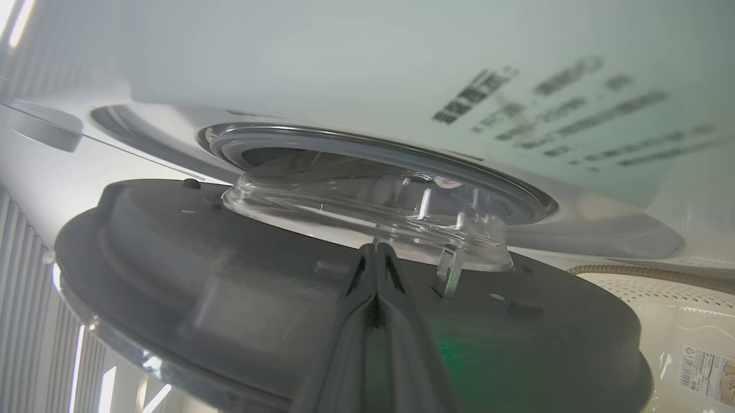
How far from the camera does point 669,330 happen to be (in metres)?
0.34

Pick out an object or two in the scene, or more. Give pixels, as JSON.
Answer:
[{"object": "grey gasket", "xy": [367, 146]}]
